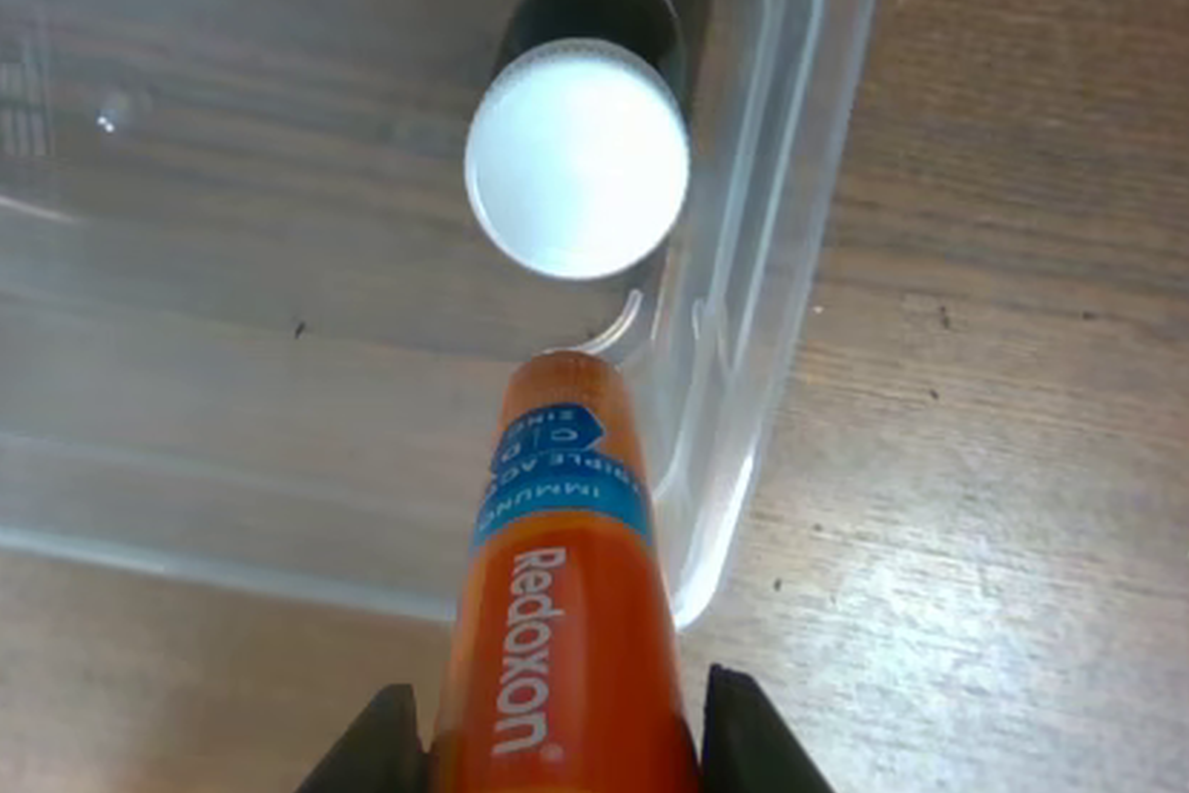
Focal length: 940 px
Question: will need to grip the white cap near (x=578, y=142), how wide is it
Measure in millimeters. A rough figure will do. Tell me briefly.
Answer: Just about 28 millimetres.

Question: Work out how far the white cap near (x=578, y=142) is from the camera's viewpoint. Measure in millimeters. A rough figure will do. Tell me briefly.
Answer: Depth: 119 millimetres.

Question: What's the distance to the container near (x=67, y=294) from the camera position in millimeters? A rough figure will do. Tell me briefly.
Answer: The container near (x=67, y=294) sits about 265 millimetres away.

